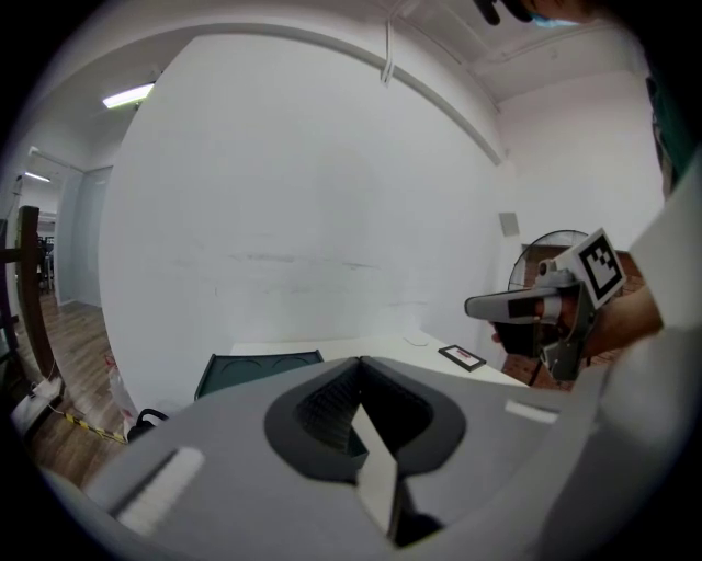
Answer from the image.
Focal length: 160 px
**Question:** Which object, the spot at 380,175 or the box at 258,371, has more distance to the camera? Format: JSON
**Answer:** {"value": "spot at 380,175"}

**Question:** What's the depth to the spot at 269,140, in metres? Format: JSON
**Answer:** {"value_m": 0.395}

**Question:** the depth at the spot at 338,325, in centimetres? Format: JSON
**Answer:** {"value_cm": 58.7}

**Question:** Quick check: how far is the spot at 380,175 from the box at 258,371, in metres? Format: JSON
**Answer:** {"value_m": 0.715}

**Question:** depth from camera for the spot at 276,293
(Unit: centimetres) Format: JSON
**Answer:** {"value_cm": 48.4}

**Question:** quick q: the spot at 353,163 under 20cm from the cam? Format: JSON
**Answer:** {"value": false}

